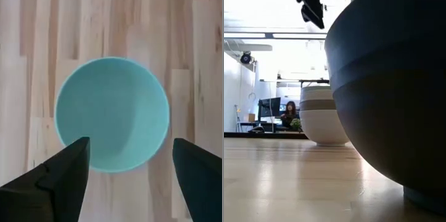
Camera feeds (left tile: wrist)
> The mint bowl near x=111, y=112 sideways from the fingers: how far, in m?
0.018 meters left
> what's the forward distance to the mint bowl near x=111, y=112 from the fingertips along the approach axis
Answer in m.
0.233 meters
